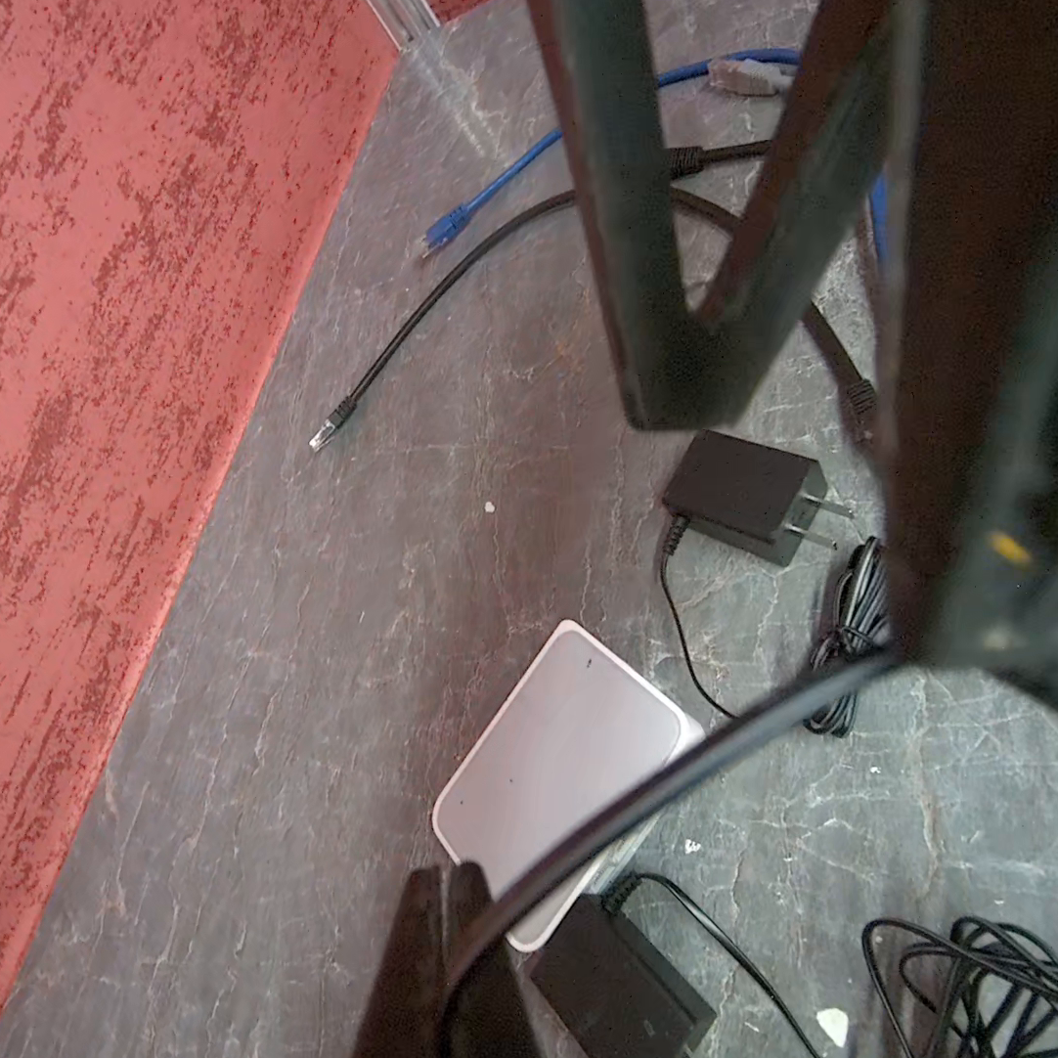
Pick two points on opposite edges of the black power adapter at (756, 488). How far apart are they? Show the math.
True size: about 3.8 cm
Edge pixels: (733, 545), (774, 448)
Size in the image = sqrt((774 - 733)^2 + (545 - 448)^2) = 105 px
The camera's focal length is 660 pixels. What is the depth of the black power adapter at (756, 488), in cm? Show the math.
Distance from the camera = focal length * true size / size in the image = 660 * 3.8 / 105 = 23.9 cm
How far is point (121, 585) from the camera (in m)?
0.522
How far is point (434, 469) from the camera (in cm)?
40.1
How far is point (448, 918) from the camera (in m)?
0.081
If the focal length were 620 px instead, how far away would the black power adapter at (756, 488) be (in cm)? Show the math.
Distance from the camera = focal length * true size / size in the image = 620 * 3.8 / 105 = 22.4 cm
